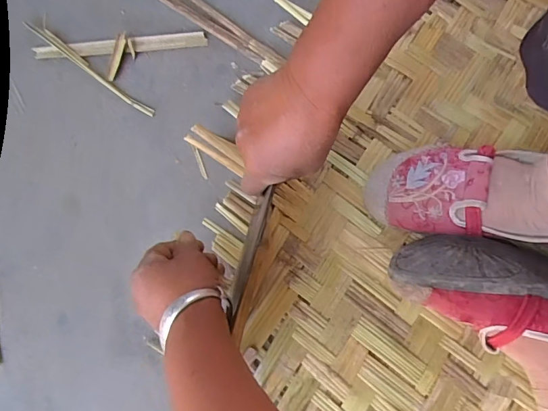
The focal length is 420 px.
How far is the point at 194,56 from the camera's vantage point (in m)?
0.501

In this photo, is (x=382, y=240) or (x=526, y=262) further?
(x=382, y=240)

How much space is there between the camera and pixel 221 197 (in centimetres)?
46.2

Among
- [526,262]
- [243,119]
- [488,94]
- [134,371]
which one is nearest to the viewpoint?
[243,119]

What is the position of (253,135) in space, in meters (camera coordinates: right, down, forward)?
(-0.016, -0.055, 0.329)

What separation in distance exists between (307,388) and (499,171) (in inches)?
10.84

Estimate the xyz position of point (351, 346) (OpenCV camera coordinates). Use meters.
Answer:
(0.077, 0.140, 0.418)

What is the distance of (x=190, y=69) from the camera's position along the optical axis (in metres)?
0.495

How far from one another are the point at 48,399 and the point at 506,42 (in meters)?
0.624

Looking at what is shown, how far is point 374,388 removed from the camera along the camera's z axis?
1.343 ft

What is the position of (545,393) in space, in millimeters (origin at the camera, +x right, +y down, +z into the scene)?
(238, 165, 367)

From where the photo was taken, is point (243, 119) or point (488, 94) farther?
point (488, 94)

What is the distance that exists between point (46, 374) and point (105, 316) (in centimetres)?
7.9

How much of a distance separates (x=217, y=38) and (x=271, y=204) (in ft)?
0.714

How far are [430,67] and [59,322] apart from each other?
49.4 centimetres

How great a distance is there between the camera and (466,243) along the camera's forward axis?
40.7 cm

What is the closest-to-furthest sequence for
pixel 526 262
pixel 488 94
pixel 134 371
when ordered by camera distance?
1. pixel 526 262
2. pixel 134 371
3. pixel 488 94

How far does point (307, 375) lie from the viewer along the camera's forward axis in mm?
412

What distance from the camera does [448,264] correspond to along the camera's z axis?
0.379 metres

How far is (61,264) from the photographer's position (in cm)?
44.9

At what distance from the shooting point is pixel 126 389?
42.3 centimetres

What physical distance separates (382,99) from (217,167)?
0.204m

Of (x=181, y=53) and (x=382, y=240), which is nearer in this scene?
(x=382, y=240)
